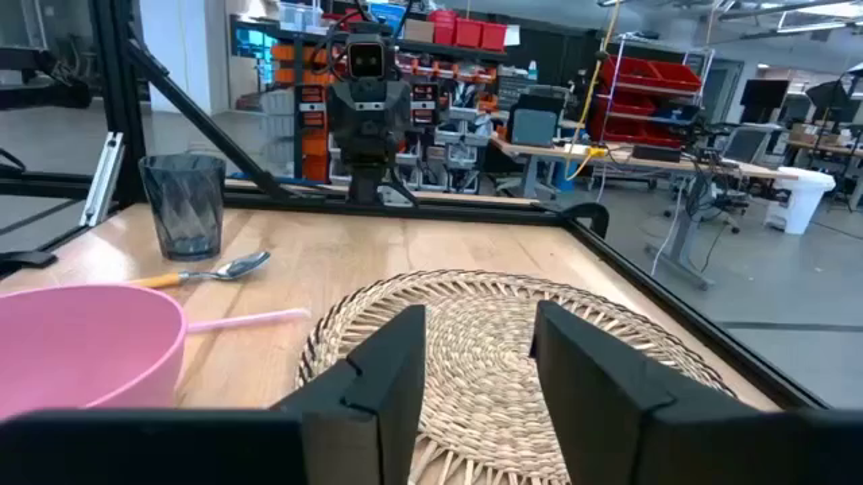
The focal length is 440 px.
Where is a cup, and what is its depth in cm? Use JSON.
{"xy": [184, 177], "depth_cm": 48.4}
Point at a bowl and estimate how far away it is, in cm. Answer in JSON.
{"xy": [91, 337], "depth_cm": 30.6}
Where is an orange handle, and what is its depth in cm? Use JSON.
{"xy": [169, 280], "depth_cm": 45.7}
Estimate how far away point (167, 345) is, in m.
0.293
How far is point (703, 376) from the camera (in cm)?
39.9
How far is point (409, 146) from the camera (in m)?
2.397
